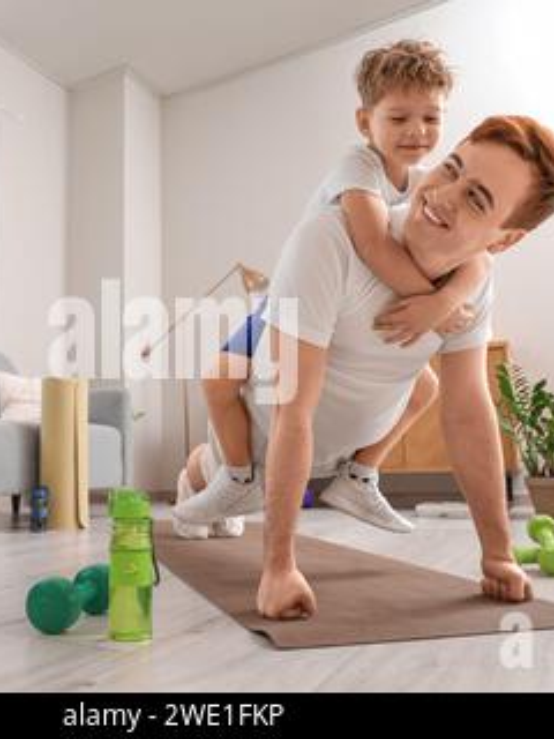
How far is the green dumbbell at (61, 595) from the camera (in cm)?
94.3
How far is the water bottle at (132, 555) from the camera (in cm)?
90.0
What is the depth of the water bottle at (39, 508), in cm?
268.4
